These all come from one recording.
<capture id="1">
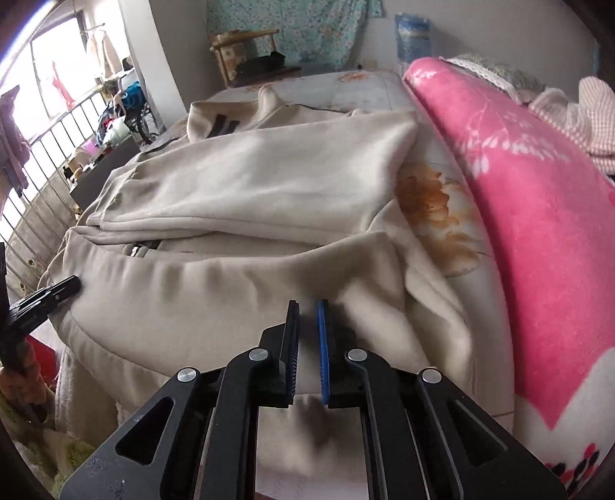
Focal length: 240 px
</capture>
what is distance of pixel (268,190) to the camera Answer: I'd estimate 0.164 m.
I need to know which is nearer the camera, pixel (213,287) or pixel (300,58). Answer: pixel (213,287)
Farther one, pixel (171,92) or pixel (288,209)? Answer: Pixel (171,92) lies farther out.
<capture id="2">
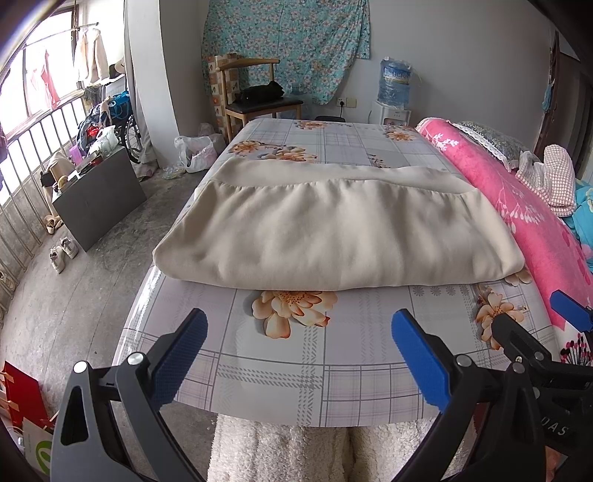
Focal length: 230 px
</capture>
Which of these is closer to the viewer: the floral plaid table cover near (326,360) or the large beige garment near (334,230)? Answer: the floral plaid table cover
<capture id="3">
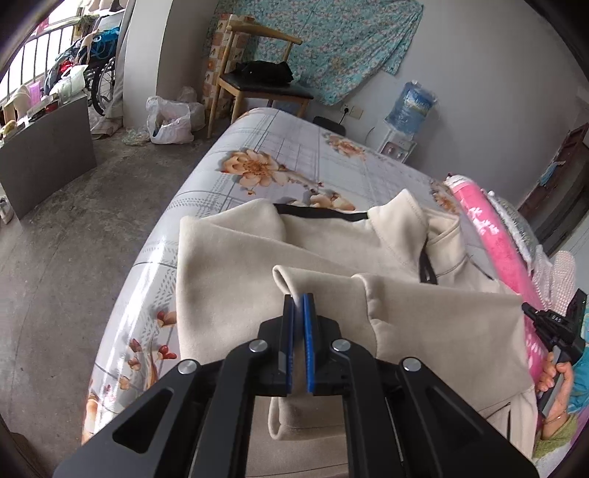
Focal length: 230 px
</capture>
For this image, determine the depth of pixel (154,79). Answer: Somewhere near 0.815 m.
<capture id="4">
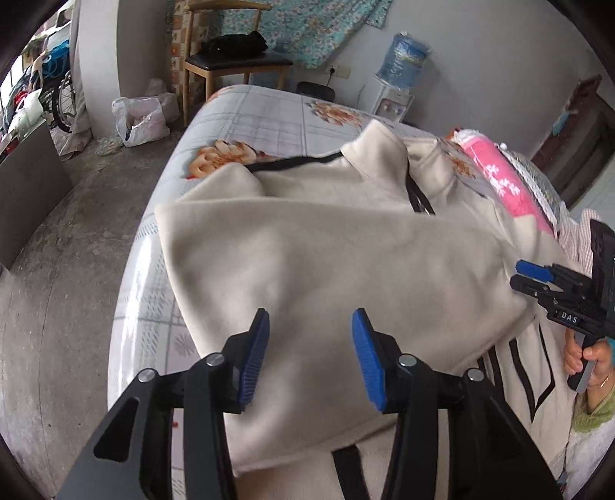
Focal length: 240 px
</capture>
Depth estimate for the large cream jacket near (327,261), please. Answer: 0.168 m or so.
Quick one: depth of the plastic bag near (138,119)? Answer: Roughly 0.816 m from the viewpoint.
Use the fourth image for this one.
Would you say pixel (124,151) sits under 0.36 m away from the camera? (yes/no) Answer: no
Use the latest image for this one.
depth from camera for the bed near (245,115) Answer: The depth is 0.286 m.
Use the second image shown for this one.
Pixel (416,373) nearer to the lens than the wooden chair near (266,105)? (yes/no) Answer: yes
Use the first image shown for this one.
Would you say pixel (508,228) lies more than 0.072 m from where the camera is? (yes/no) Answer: yes
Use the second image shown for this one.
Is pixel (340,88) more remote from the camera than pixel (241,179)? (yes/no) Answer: yes
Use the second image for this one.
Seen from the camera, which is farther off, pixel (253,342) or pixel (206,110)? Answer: It would be pixel (206,110).
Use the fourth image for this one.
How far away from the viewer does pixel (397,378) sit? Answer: It's roughly 0.069 m from the lens.
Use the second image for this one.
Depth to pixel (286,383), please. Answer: About 0.185 m.
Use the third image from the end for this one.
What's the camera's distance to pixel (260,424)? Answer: 0.166 m, roughly.
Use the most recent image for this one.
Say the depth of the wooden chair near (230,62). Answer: Approximately 0.649 m.
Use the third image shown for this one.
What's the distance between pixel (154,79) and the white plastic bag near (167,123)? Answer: 0.302 m or so.
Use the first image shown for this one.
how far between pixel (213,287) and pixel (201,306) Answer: It comes to 0.014 m.
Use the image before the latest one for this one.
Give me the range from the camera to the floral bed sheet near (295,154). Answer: Approximately 0.335 m.
